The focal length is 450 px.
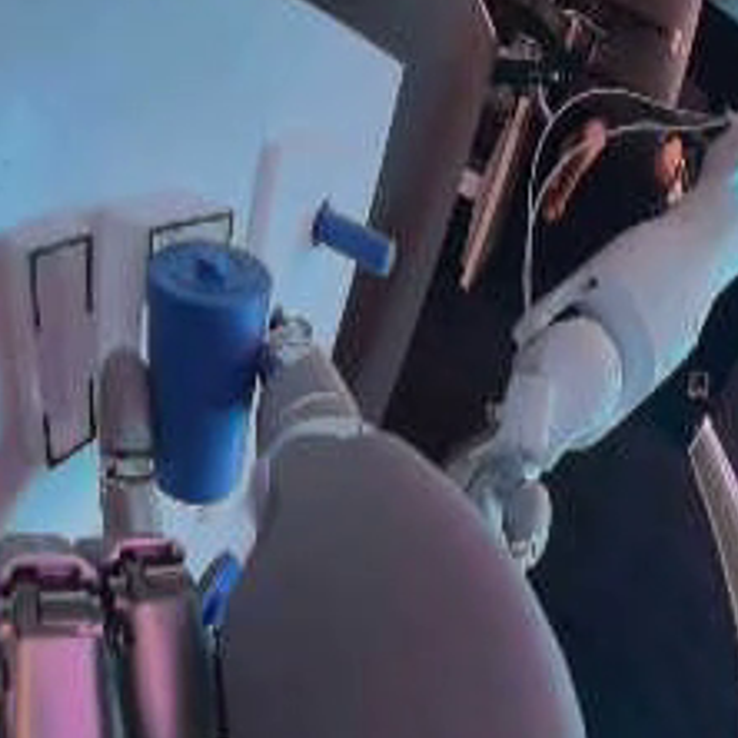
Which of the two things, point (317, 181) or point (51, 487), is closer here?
point (51, 487)

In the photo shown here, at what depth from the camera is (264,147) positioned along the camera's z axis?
183 mm

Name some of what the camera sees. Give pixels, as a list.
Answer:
- blue cylinder (204, 364)

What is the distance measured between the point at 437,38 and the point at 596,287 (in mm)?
224

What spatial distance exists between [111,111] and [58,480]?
0.327 ft

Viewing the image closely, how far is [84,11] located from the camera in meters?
0.086

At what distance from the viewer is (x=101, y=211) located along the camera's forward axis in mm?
112

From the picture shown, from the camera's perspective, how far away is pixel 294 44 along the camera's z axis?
0.583 ft

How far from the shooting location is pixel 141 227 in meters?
0.111

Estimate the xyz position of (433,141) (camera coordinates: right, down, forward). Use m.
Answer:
(0.073, -0.185, 0.457)

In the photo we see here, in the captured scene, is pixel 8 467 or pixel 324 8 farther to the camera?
pixel 324 8

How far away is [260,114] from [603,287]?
360mm

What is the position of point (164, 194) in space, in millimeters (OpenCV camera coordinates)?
(-64, -49, 136)

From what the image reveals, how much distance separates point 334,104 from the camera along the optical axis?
0.229 metres

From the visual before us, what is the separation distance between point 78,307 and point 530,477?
0.394 meters

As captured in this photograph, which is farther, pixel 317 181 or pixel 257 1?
pixel 317 181

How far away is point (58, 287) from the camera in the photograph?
0.307 ft

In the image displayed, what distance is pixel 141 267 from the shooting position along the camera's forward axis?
11.7 cm
